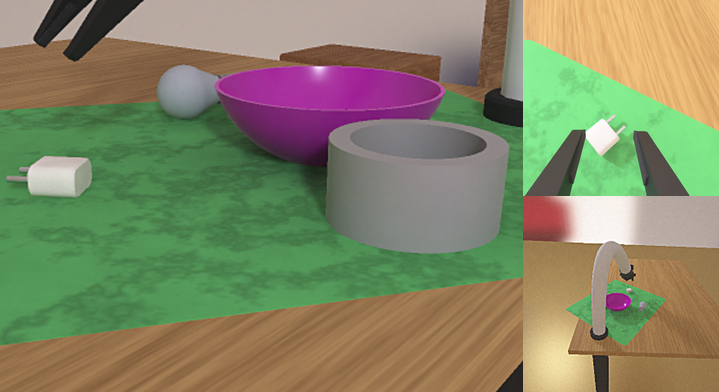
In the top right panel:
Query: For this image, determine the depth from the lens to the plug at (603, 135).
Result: 0.154 metres.
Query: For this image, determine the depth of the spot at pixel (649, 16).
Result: 0.270 metres.
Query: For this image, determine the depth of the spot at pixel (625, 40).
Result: 0.238 metres.
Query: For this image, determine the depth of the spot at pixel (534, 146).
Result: 0.154 metres.
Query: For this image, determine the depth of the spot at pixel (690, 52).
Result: 0.252 metres.
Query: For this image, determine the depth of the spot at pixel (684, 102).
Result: 0.213 metres.
